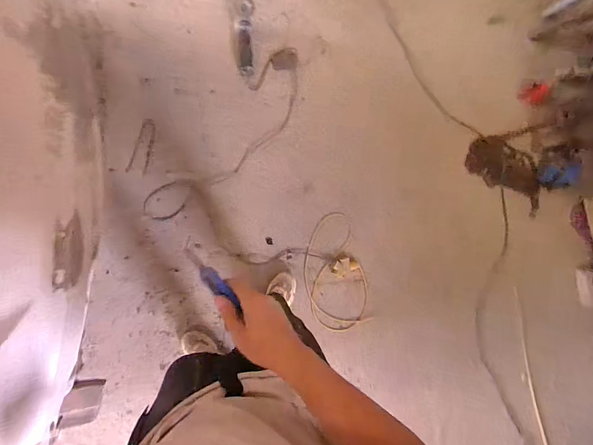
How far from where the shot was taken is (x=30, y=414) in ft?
2.046

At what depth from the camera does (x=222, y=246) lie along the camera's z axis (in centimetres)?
142.7

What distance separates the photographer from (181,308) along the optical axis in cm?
139.5

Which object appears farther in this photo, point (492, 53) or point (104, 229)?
point (492, 53)

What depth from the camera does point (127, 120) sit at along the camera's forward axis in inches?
54.17

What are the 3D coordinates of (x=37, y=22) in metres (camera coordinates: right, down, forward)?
(-0.492, -0.380, 0.647)

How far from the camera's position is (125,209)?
1.382 meters

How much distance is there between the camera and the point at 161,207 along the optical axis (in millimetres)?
1405

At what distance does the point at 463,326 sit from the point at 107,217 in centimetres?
172.0

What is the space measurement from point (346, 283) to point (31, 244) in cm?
117.0

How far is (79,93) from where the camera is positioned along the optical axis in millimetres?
782

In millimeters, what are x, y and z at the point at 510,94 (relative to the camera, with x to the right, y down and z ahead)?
(1101, -657, 1752)

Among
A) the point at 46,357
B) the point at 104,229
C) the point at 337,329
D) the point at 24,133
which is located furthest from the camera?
the point at 337,329

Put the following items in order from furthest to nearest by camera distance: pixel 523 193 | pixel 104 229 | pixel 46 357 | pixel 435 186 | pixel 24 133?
1. pixel 435 186
2. pixel 523 193
3. pixel 104 229
4. pixel 46 357
5. pixel 24 133

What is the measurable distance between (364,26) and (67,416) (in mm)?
2010

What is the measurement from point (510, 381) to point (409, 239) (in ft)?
2.746

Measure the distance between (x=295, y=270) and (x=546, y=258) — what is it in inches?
50.76

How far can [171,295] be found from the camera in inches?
55.22

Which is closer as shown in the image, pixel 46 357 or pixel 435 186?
pixel 46 357

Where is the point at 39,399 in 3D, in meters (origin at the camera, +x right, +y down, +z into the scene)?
(-0.489, 0.338, 0.649)

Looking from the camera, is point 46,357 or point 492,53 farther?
point 492,53

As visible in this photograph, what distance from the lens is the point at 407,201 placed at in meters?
2.034

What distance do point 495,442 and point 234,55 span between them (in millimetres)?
2114
